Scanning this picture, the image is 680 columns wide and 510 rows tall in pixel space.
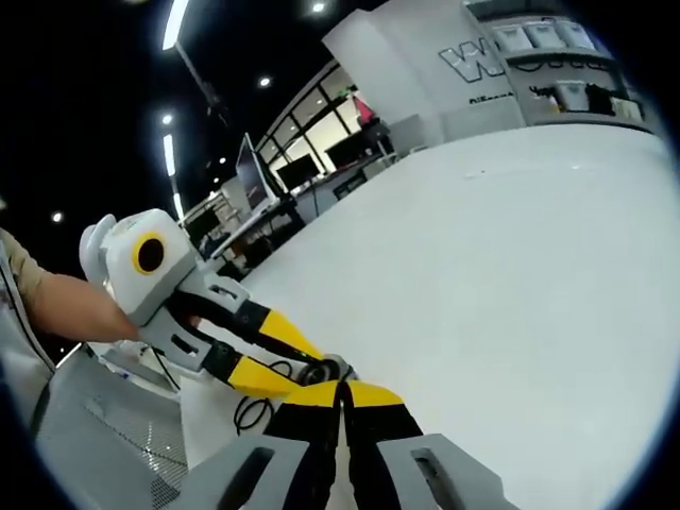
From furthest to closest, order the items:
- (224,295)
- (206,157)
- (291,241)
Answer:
1. (206,157)
2. (291,241)
3. (224,295)

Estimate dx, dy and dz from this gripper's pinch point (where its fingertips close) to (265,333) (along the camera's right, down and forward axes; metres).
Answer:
(-0.057, -0.019, 0.018)

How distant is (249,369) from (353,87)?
11.083 feet

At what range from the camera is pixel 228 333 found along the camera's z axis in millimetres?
316

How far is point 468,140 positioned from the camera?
26.95 inches

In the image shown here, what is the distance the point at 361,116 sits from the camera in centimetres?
201.0

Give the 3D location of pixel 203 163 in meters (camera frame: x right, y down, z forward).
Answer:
(-2.391, -1.837, 3.002)

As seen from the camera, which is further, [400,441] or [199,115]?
[199,115]

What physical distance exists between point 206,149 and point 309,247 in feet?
11.999

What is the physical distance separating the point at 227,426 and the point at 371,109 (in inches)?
104.09

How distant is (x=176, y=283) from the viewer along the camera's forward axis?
5.74 inches

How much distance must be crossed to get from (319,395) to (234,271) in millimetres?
3206

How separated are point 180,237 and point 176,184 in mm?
3889

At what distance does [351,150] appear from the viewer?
2.680 m

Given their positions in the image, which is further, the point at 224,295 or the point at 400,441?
the point at 224,295

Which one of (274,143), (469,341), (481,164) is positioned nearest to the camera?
(469,341)

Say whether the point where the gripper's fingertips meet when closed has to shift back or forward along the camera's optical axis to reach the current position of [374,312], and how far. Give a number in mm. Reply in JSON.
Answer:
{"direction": "forward", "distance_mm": 67}

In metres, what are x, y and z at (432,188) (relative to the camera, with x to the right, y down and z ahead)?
(0.173, -0.156, 0.388)

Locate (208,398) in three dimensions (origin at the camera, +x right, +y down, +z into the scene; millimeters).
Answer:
(-155, 149, 194)

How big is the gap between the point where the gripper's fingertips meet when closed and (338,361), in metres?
0.014

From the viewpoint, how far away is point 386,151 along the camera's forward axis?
7.118 feet

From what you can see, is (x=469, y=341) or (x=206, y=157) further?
(x=206, y=157)

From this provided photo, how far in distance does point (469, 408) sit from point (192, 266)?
21.9 centimetres

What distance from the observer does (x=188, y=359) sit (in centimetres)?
11.6

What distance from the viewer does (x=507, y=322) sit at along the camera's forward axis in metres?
0.112

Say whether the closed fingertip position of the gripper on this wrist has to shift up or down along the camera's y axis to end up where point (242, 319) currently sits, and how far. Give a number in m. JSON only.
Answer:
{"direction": "up", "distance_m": 0.026}

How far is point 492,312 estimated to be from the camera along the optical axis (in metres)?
0.124
